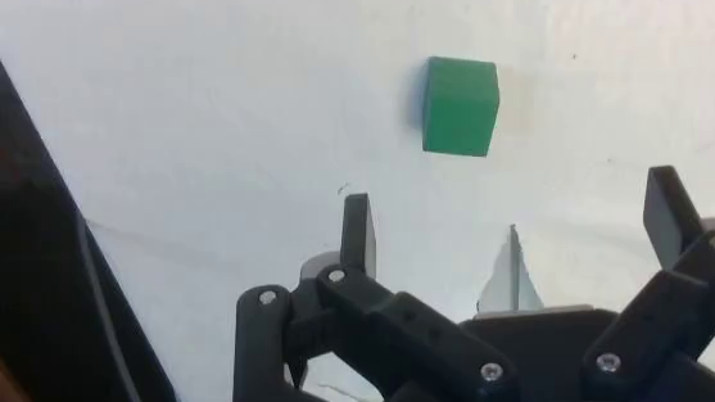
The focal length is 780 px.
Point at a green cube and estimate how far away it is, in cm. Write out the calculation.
Pixel: (458, 105)
Edges: (456, 153), (466, 59)
Span in pixels = √((466 − 456)² + (153 − 59)²) = 95 px
Physical span ≈ 6.8 cm
Distance from the camera = focal length × physical span ÷ span in pixels = 780 × 6.8 ÷ 95 = 55.8 cm
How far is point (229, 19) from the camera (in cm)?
55.5
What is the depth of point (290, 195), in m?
0.672
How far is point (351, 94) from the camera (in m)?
0.599
